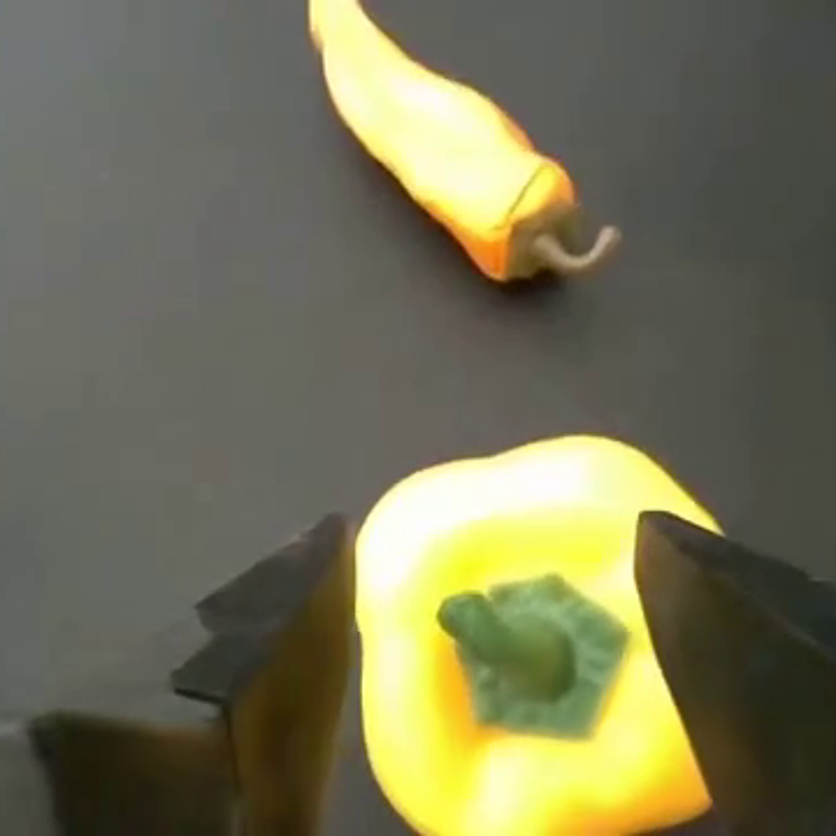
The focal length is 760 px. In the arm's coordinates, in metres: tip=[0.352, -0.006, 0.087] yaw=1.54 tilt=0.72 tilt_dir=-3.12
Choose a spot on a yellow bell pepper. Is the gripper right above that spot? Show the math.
Yellow bell pepper: pixel (521, 639)
Spot straight below the gripper: (487, 579)
Offset right in the image ≈ 0.005 m
Offset up in the image ≈ -0.010 m
Image right, in the arm's axes = (cos(yaw), sin(yaw)) = (cos(1.54), sin(1.54)) = (0.031, 1.000)
Image up, in the arm's axes = (-sin(yaw), cos(yaw)) = (-1.000, 0.031)
Move = offset right * image right + offset up * image up = 0.005 * (0.031, 1.000) + (-0.010) * (-1.000, 0.031) = (0.010, 0.005) m
Target = tip + move = (0.352, -0.006) + (0.010, 0.005) = (0.362, -0.001) m
Distance to move = sqrt(0.010^2 + 0.005^2) = 0.011 m
Lined up (within 0.02 m)? 0.011 < 0.02, so yes
